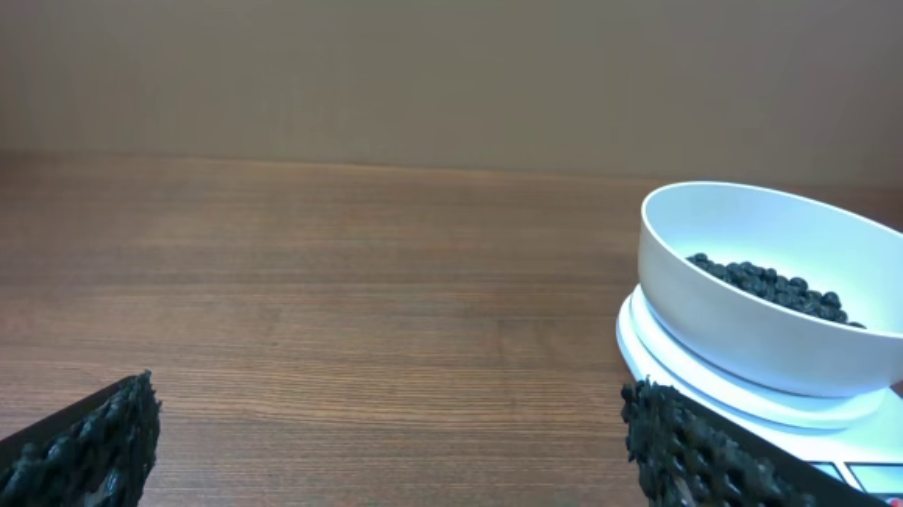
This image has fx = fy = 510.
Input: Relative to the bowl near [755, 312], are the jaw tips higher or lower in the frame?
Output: The jaw tips are lower in the frame.
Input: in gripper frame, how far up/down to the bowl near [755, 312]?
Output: You'd move 7.4 cm down.
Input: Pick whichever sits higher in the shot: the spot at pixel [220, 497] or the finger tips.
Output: The finger tips are higher in the shot.
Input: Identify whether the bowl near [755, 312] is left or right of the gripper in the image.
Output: right
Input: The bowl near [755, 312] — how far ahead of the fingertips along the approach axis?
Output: It's 13.3 cm.
